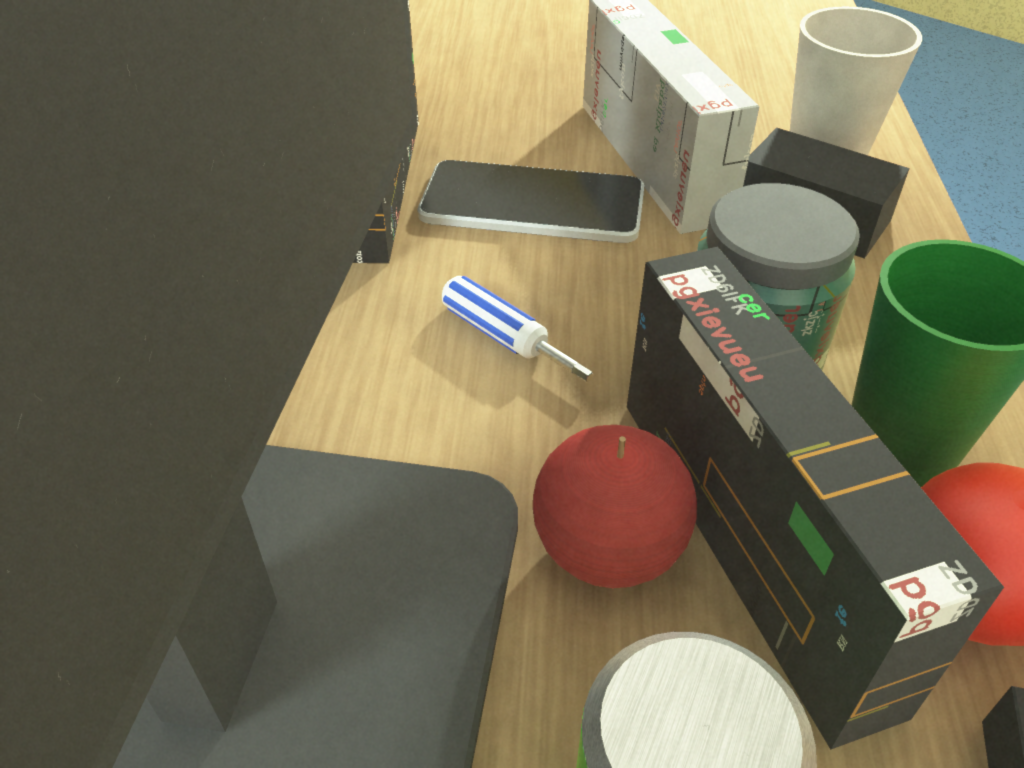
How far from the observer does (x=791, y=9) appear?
812 mm

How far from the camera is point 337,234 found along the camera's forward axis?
0.36 metres

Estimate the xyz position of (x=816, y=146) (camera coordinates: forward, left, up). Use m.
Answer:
(0.568, -0.192, 0.150)

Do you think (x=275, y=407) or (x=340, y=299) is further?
(x=340, y=299)

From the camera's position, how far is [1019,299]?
15.04 inches

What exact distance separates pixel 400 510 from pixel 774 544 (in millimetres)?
161

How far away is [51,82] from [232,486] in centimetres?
14.3

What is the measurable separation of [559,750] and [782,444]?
0.458 feet

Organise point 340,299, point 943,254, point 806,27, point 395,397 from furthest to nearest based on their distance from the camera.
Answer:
point 806,27 → point 340,299 → point 395,397 → point 943,254

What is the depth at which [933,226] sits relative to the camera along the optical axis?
57.2 centimetres

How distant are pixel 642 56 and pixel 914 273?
248 millimetres

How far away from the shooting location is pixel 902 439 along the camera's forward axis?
39.2cm

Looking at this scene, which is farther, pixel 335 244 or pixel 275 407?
pixel 335 244

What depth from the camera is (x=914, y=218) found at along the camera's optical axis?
0.58 m

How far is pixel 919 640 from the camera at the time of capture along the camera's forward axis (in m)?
0.28

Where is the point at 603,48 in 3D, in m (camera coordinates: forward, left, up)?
(0.619, -0.063, 0.231)

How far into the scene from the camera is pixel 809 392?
335 mm
